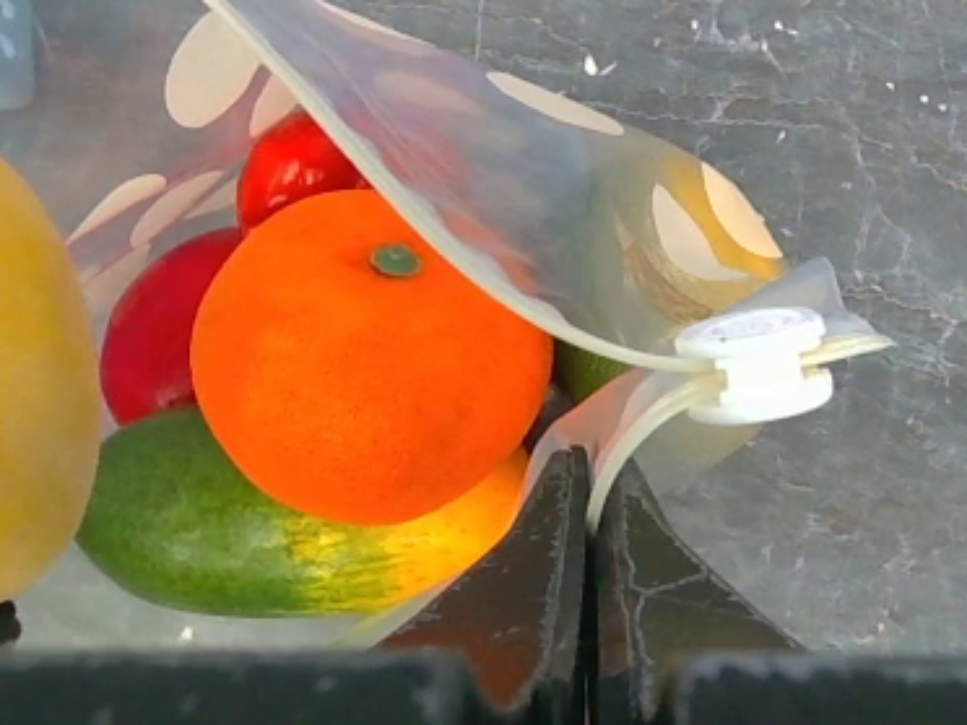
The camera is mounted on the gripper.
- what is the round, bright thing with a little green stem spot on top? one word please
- orange
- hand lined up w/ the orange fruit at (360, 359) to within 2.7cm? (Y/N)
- N
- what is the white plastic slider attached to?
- the edge of the clear bag
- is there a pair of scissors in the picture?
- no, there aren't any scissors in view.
